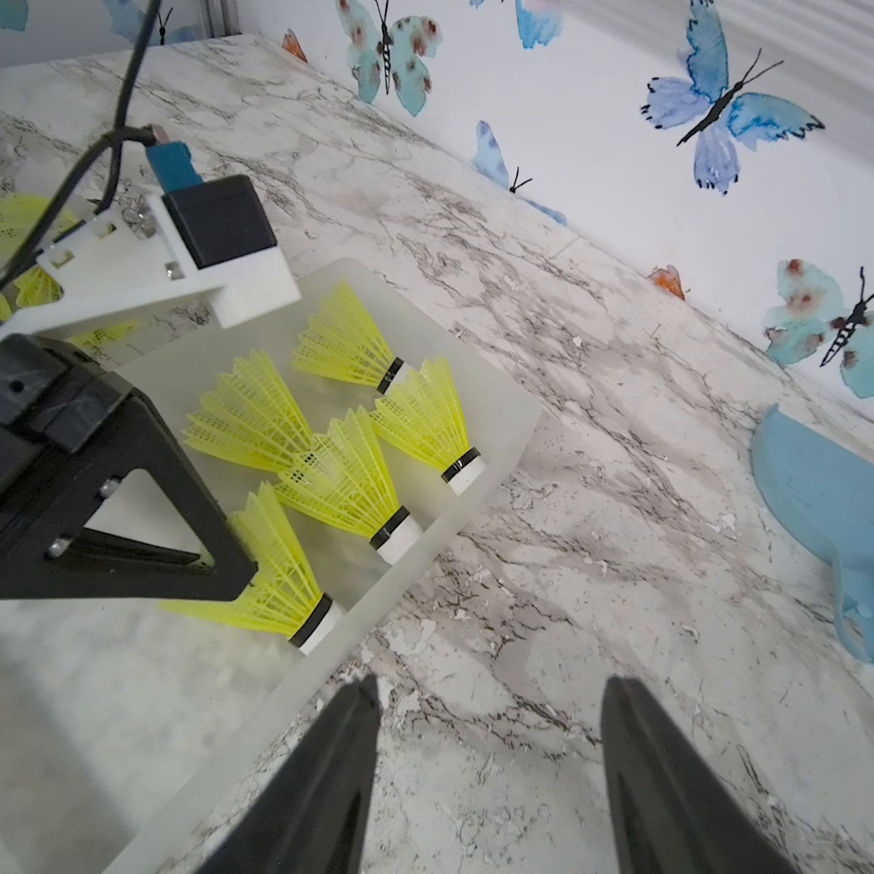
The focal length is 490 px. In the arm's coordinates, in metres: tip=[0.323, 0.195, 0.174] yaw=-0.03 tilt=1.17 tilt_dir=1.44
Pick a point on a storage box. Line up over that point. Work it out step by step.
Storage box: pixel (40, 719)
Spot straight below the gripper: (399, 802)
Error right in the picture ≈ -0.152 m
Error up in the picture ≈ 0.022 m
Picture right, in the arm's axes = (cos(yaw), sin(yaw)) = (cos(-0.03), sin(-0.03)) = (1.000, -0.030)
Picture up, in the arm's axes = (-sin(yaw), cos(yaw)) = (0.030, 1.000)
Move = error right × picture right + error up × picture up = -0.152 × (1.000, -0.030) + 0.022 × (0.030, 1.000) = (-0.151, 0.027) m
Target = tip + move = (0.323, 0.195) + (-0.151, 0.027) = (0.172, 0.222) m
Length of the move = √((-0.151)² + 0.027²) = 0.153 m
Lined up to begin with (within 0.02 m)? 0.153 ≥ 0.02, so no
